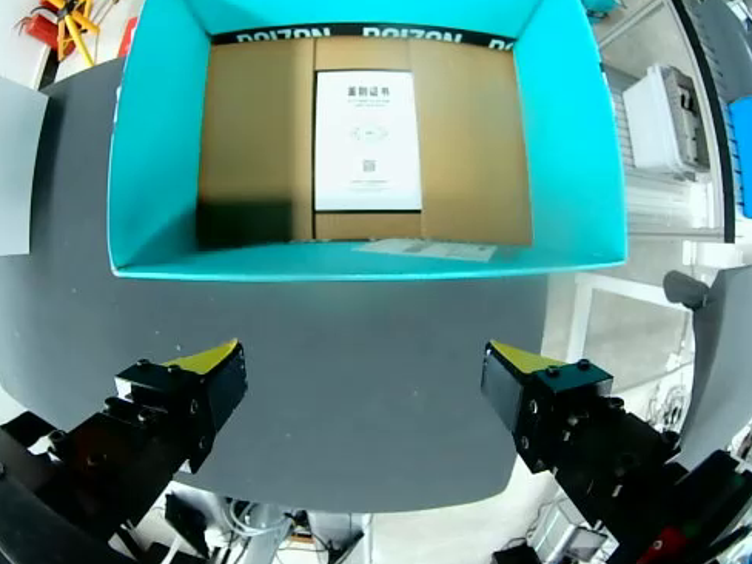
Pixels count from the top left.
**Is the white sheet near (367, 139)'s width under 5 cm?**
no

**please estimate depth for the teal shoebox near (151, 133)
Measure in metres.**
Roughly 0.238 m from the viewpoint.

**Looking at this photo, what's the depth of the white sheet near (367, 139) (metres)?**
About 0.344 m.

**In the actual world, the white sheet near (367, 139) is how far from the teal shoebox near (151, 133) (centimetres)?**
About 22.3 cm, straight-line.

